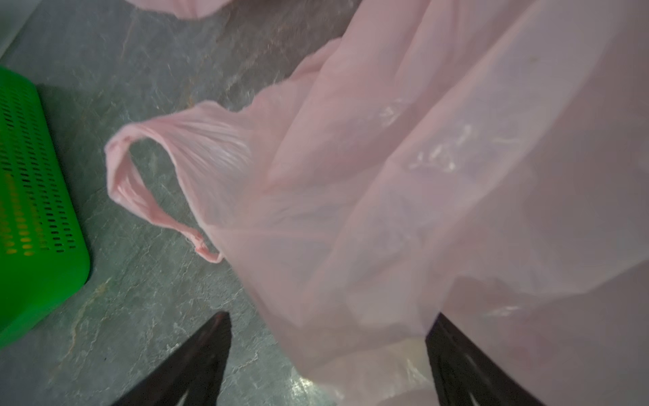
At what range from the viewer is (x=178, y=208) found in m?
0.248

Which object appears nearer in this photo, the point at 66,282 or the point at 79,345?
the point at 66,282

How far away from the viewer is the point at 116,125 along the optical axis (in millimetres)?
280

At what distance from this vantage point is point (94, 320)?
28.2 cm

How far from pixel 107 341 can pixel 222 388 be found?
17.0 cm

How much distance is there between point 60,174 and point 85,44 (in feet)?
0.534

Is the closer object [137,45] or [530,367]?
[530,367]

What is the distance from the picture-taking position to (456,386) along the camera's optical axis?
0.249 feet

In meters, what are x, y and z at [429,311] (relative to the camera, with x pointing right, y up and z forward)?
(0.075, -0.078, 0.166)

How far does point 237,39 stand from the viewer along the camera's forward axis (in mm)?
231

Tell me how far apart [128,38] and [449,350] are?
417 millimetres

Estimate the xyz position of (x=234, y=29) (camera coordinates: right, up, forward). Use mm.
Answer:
(-95, 160, 232)

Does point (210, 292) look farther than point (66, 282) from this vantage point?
No

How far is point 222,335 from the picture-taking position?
0.311ft

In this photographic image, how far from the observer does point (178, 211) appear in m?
0.247

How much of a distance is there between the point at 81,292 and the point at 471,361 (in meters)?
0.426

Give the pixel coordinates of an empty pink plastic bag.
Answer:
(386,176)

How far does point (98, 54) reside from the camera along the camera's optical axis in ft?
0.962
